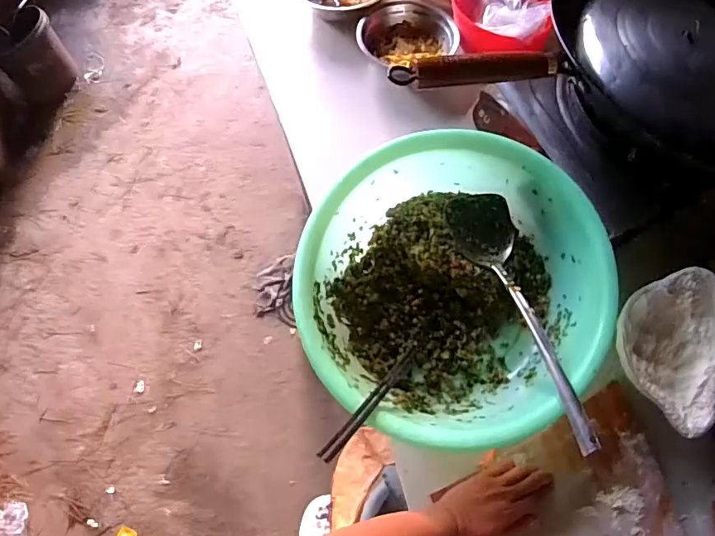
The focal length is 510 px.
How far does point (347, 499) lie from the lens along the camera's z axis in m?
0.785

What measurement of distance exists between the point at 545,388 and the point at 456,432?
131 mm

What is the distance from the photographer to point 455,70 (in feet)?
1.537

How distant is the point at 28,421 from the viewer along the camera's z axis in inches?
53.57

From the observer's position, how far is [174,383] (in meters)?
1.384

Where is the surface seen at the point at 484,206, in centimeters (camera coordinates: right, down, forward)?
(16.9, -7.7, 65.5)

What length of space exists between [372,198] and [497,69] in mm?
244

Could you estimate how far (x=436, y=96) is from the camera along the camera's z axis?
2.585 feet

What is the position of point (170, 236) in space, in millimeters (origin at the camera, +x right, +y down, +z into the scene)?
(-614, -100, 1597)

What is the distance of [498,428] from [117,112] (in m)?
1.793

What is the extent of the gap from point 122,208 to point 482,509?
4.943 feet

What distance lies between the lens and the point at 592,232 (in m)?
0.567

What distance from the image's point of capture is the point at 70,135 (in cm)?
171.3

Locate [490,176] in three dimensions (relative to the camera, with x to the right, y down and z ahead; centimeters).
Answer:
(17.9, -11.5, 64.8)

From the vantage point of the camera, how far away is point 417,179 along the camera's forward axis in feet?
2.162

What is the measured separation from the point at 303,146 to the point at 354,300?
258 millimetres

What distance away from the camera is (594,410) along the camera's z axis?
57.6cm

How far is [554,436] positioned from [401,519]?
0.232m
